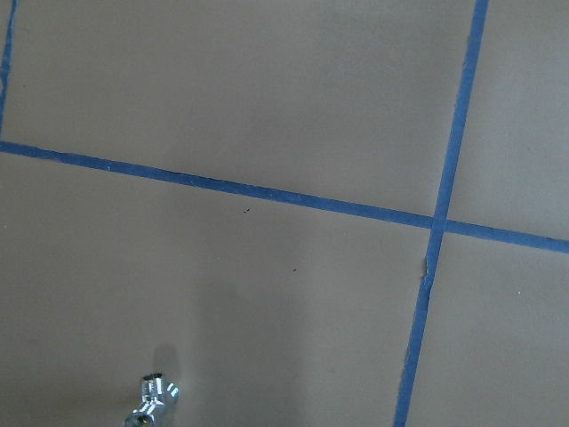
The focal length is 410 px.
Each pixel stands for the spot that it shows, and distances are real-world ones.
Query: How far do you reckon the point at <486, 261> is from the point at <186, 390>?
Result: Roughly 279 millimeters.
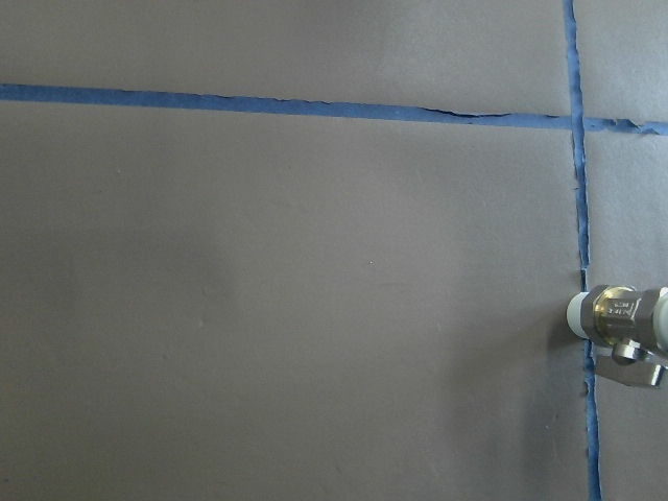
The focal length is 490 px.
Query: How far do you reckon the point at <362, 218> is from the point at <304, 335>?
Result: Roughly 84 millimeters.
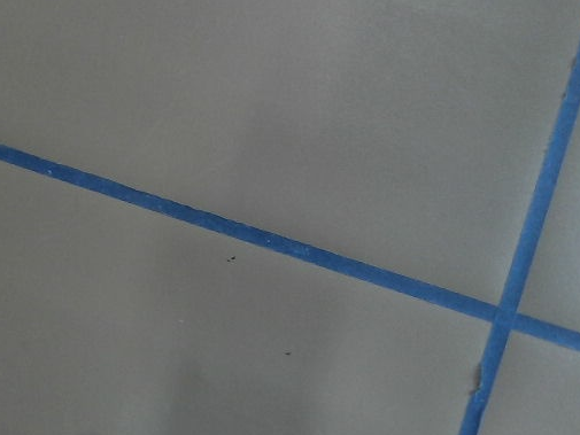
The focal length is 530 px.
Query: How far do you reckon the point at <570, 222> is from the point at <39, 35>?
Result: Roughly 345 millimeters.
